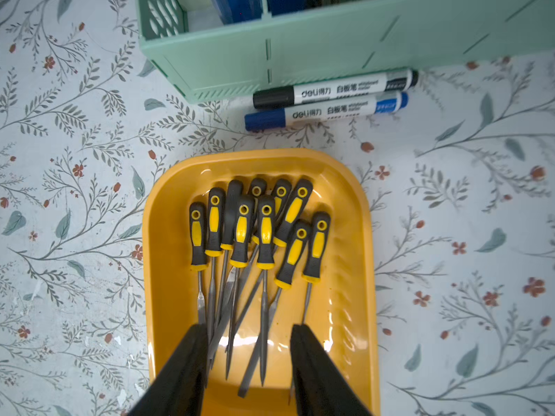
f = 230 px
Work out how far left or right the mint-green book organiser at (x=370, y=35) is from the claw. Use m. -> right 0.080
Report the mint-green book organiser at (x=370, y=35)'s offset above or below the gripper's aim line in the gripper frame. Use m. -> up 0.112
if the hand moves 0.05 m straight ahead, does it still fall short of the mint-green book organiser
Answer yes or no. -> Yes.
